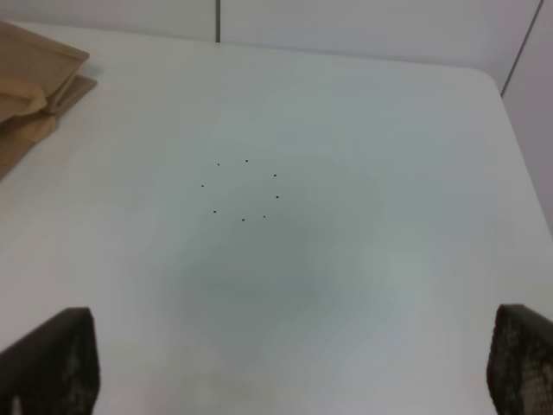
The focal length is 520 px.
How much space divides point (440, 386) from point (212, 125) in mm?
356

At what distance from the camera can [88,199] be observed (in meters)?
0.51

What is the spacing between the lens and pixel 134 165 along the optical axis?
0.54 meters

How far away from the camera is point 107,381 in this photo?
0.39m

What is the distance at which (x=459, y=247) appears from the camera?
0.50 m

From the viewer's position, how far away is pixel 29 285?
439 millimetres

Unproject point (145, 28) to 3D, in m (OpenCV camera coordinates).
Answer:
(-0.180, -0.245, 0.721)

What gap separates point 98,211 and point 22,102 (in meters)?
0.17

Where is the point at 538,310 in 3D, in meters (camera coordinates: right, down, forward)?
(0.224, 0.088, 0.457)

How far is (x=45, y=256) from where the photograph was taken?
0.46m

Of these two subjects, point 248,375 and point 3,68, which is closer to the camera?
point 248,375

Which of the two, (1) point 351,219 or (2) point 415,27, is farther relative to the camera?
(2) point 415,27

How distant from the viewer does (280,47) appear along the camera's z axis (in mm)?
727

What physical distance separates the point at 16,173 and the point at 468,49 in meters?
0.58

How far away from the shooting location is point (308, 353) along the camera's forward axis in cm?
41.6

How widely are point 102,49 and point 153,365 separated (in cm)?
44.5

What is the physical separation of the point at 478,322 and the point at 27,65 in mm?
554

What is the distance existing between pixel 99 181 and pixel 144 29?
0.965 feet

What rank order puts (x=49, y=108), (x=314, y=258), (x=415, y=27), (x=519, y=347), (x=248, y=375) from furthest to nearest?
1. (x=415, y=27)
2. (x=49, y=108)
3. (x=314, y=258)
4. (x=248, y=375)
5. (x=519, y=347)

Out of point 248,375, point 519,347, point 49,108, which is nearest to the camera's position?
point 519,347

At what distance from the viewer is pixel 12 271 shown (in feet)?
1.47

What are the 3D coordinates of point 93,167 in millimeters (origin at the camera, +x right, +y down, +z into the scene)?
(-187, -42, 537)

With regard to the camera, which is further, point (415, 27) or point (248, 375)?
point (415, 27)
